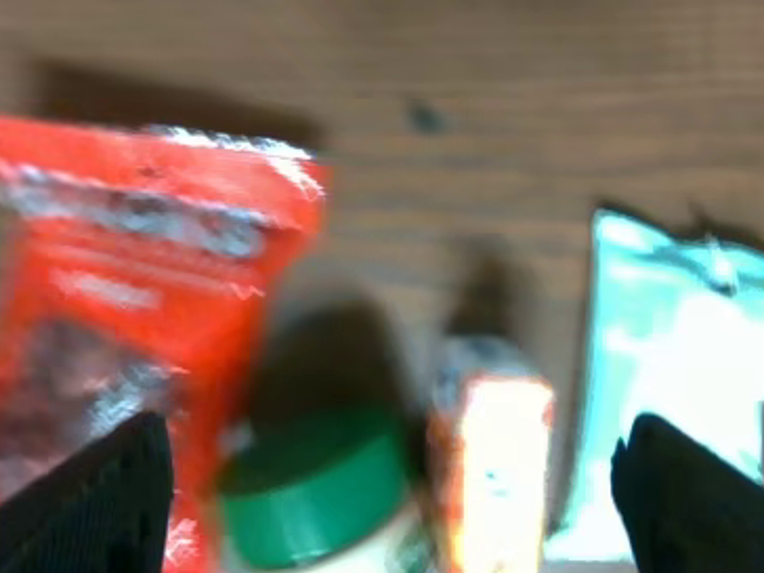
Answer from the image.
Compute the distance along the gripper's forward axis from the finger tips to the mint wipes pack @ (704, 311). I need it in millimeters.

129 mm.

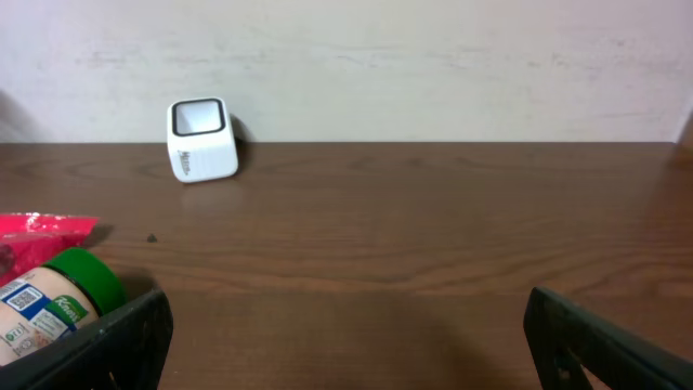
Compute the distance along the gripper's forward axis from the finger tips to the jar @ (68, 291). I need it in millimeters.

119 mm.

